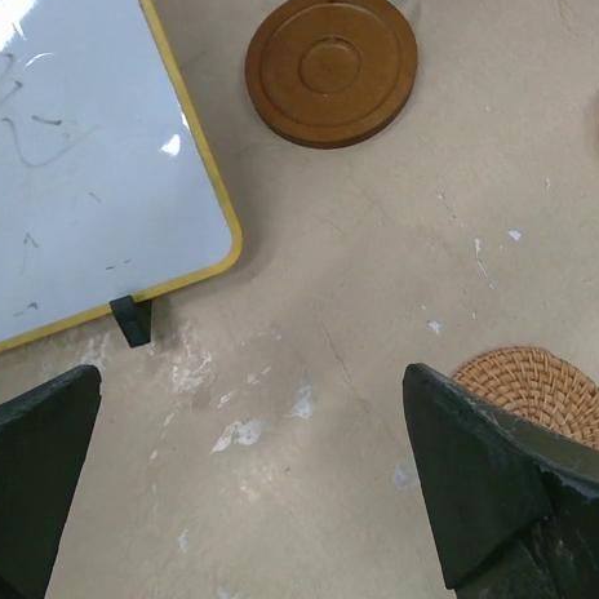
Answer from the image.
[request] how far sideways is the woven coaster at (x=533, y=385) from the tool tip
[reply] right: 5.9 in
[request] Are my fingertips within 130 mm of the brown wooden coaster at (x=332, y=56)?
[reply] no
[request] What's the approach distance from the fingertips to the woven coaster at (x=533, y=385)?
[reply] 2.6 in
